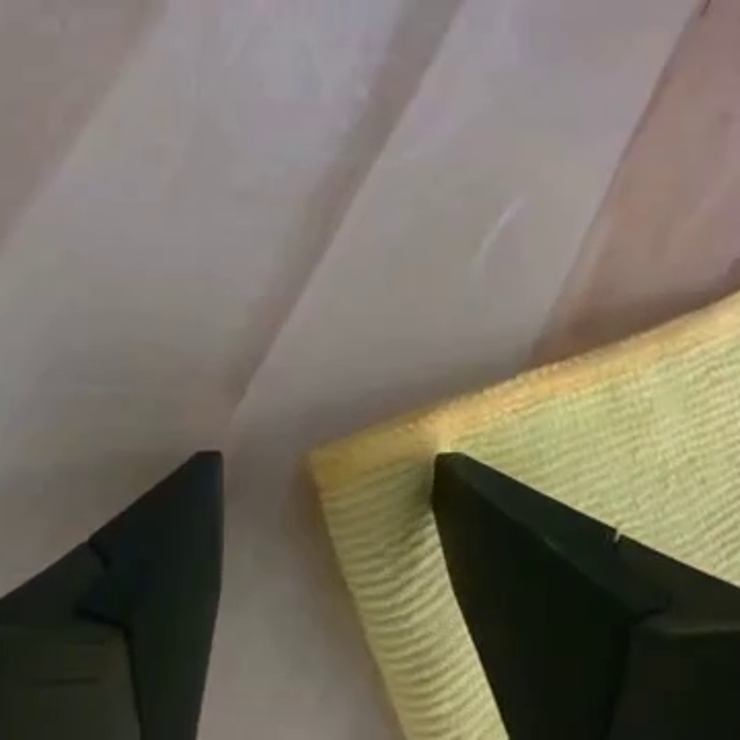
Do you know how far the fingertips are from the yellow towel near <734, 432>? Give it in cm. 7
